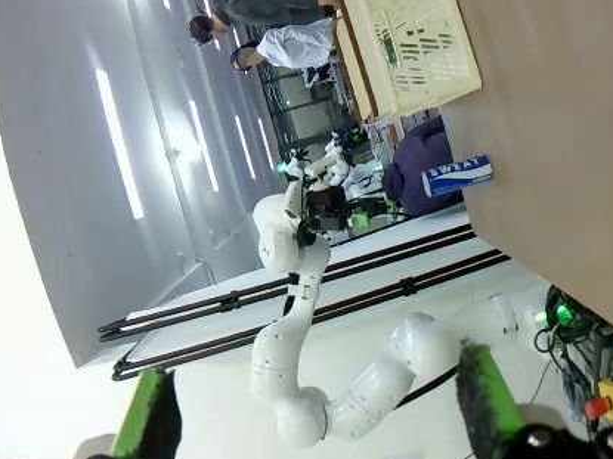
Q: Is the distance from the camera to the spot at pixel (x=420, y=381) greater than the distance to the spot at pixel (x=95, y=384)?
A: No.
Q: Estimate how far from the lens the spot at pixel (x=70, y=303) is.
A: 8.3 feet.
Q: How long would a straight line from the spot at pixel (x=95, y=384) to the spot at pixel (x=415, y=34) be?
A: 7.2 feet.
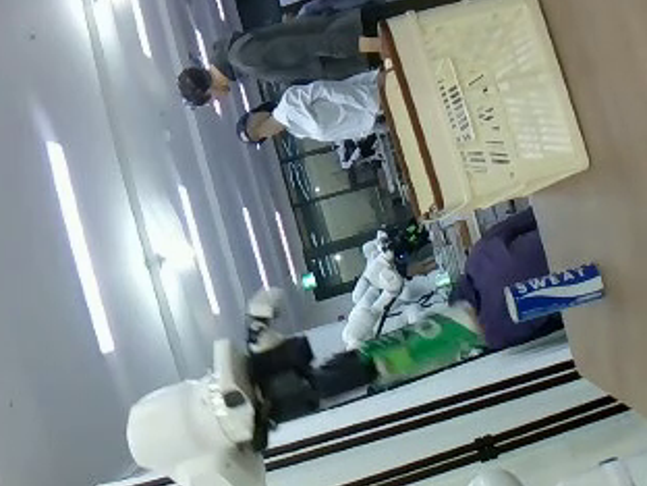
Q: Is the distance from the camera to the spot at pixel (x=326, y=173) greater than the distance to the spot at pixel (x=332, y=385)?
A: Yes.
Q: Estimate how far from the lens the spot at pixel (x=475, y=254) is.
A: 7.7 feet.
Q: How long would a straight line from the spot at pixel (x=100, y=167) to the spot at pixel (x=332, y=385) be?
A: 11.7 feet.
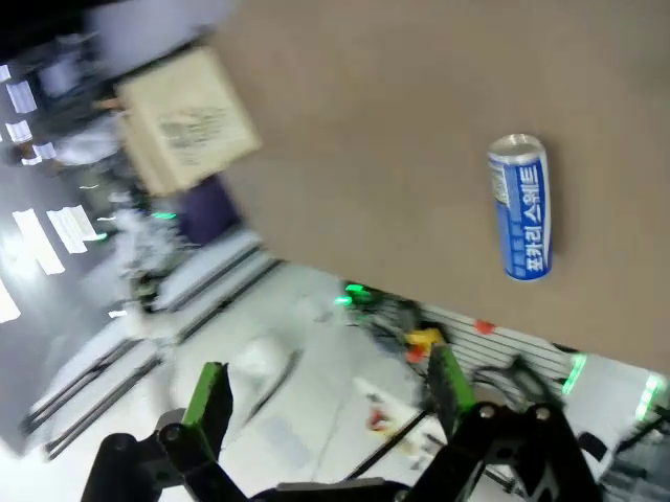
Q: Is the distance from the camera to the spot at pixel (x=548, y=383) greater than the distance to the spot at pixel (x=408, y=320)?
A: No.
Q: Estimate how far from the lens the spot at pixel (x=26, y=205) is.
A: 12.1 feet.
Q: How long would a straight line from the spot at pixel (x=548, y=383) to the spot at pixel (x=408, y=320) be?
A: 1.3 feet.
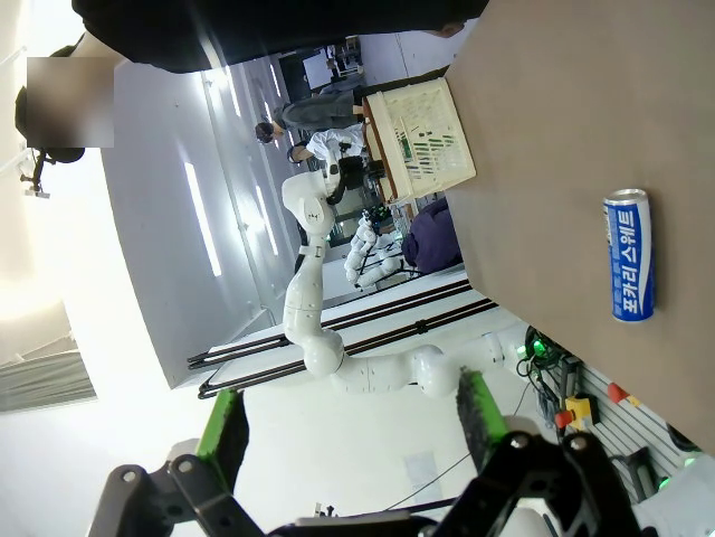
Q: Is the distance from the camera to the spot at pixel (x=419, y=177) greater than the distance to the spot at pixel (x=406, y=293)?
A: No.
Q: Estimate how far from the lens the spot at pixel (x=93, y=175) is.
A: 7.1 feet.
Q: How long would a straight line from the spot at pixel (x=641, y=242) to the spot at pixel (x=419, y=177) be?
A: 2.0 feet.
